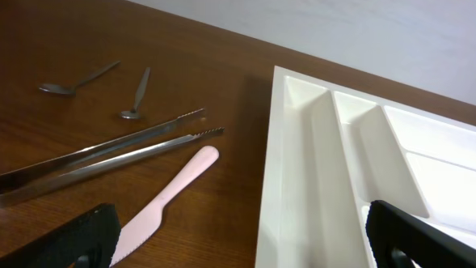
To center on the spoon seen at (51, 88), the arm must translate left.
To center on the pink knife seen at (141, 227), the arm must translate left.
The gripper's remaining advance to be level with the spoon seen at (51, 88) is 23 centimetres.
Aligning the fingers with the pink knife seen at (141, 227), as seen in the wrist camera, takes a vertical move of 11 centimetres down.
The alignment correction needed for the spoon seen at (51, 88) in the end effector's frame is 24 centimetres left and 3 centimetres down.
